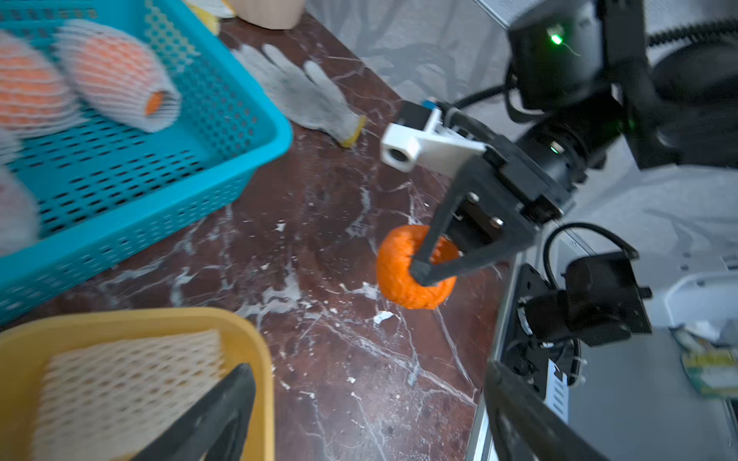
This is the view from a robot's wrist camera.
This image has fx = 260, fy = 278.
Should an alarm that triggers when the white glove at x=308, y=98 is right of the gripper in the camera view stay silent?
yes
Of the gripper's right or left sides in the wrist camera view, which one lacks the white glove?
right
